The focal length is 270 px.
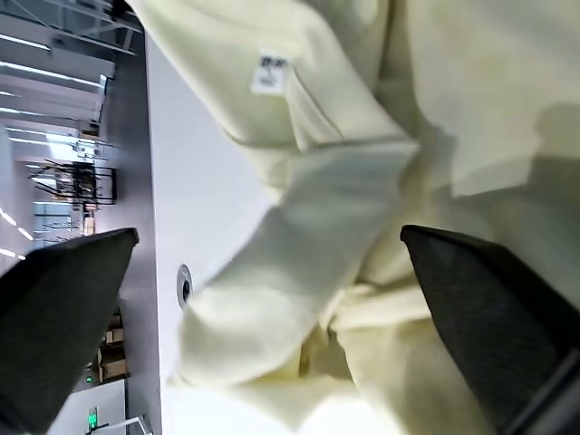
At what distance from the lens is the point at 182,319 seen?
0.302 ft

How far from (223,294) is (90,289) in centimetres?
3.5

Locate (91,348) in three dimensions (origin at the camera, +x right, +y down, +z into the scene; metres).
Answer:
(-0.053, 0.032, 0.074)

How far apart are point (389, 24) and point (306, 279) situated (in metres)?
0.12

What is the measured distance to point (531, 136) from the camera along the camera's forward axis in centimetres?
8.8

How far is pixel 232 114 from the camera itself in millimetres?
146

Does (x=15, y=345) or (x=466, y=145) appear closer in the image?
(x=15, y=345)

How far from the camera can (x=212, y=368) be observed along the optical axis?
0.09 m

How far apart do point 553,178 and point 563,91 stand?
0.088ft

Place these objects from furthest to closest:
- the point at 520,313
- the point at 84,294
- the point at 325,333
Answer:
the point at 325,333 → the point at 84,294 → the point at 520,313

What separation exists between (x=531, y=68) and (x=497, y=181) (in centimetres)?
3.7

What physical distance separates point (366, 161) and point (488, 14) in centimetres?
6.8

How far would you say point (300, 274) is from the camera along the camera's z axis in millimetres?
90

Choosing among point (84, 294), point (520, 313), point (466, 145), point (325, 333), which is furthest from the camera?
point (325, 333)

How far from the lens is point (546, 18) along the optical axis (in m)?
0.08

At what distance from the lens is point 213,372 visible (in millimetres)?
91

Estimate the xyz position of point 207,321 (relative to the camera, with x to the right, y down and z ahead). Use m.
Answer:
(-0.027, 0.030, 0.090)

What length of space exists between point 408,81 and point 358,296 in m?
0.10

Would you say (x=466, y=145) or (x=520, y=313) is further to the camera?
(x=466, y=145)

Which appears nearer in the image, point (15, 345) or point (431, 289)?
point (15, 345)

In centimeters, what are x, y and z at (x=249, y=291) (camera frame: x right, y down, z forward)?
(-1.3, 2.0, 8.8)

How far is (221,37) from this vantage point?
12.8cm

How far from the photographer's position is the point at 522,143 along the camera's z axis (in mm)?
90
